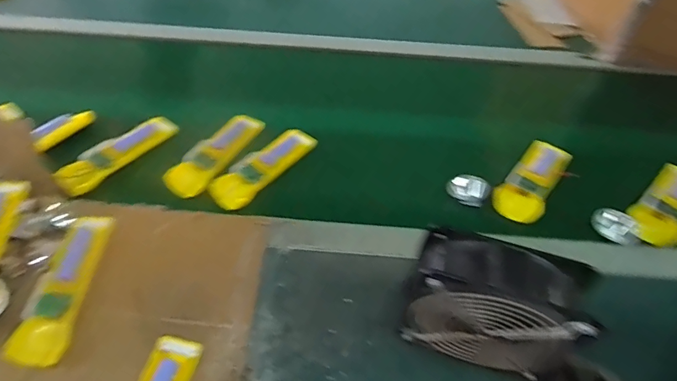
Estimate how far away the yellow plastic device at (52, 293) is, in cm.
46.9
